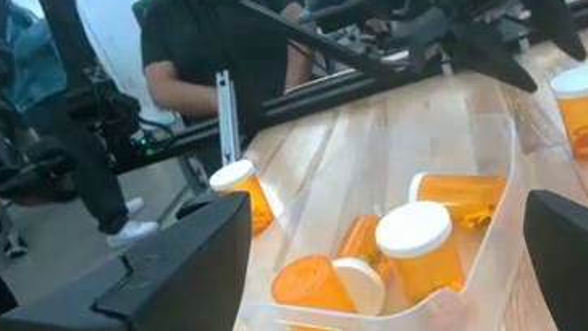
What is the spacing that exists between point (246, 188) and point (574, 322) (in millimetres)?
437

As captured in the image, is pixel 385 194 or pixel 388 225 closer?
pixel 388 225

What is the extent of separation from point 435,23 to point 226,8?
0.43 meters

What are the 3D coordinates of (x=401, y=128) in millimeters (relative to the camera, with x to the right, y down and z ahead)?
(128, -44, 613)

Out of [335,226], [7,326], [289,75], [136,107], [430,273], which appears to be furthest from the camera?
[136,107]

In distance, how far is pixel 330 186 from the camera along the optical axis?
0.56 m

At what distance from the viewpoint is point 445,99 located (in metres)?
0.64

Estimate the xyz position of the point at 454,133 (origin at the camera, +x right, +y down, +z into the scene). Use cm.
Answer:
(17.2, -3.5, 54.5)

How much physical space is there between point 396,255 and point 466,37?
0.719ft

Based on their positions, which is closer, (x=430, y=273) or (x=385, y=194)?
(x=430, y=273)

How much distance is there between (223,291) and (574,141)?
1.303ft

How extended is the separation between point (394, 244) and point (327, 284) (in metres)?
0.04

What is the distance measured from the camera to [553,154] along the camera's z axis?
43.4 centimetres

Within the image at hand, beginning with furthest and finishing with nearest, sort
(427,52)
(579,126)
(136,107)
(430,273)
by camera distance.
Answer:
(136,107) → (427,52) → (579,126) → (430,273)

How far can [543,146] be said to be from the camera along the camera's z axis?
450 mm

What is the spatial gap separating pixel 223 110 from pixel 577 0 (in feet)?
1.72

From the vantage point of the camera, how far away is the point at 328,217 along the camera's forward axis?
50.1cm

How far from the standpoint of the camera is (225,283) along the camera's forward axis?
0.304 ft

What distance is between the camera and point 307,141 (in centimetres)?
70.5

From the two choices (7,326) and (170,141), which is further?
(170,141)

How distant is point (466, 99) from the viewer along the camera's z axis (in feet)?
2.00

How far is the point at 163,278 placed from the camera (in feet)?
0.23

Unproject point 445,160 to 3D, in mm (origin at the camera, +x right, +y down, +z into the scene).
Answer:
(149, -5, 506)
